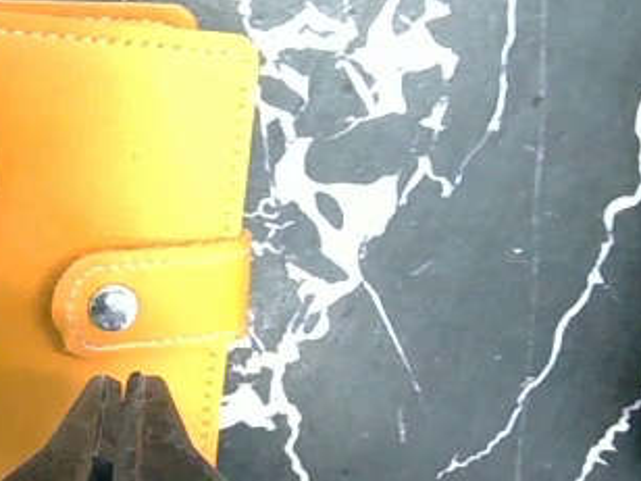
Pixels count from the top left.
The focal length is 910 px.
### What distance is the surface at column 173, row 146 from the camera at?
16.7 centimeters

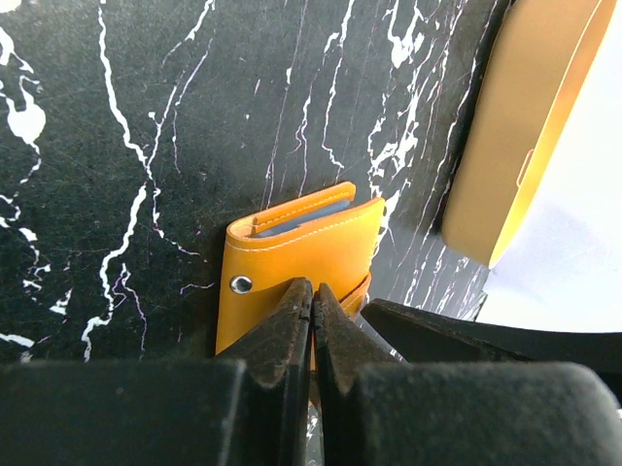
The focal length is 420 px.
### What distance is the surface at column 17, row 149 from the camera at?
7.5 centimeters

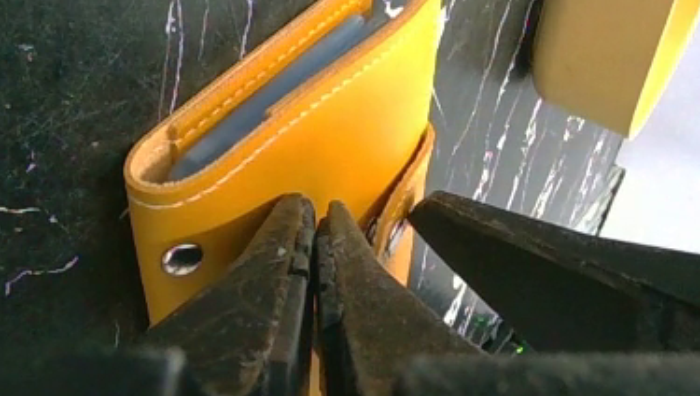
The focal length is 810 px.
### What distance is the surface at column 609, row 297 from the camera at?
16.1 centimeters

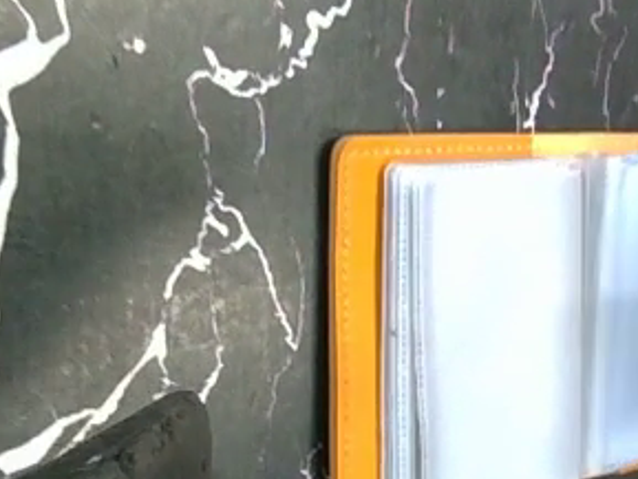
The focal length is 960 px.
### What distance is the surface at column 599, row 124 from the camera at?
26.0 centimeters

